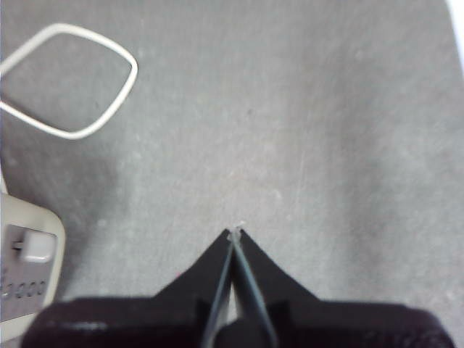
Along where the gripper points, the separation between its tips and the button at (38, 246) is 146 mm.
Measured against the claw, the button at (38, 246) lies left.
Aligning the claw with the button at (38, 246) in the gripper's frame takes 179 mm left and 95 mm down.
